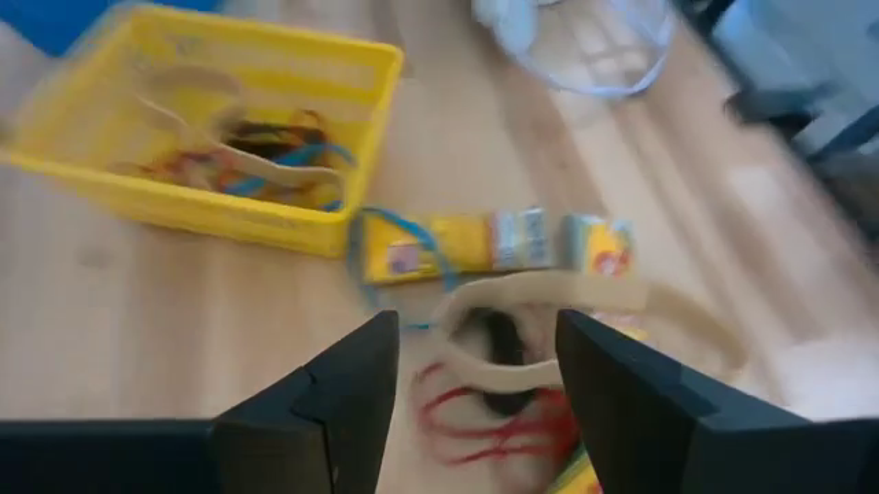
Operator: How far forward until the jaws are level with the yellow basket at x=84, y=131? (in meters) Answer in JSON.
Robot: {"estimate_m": 0.124}
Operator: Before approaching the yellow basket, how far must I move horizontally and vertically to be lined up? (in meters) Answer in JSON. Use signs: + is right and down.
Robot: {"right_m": -0.185, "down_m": -0.037}
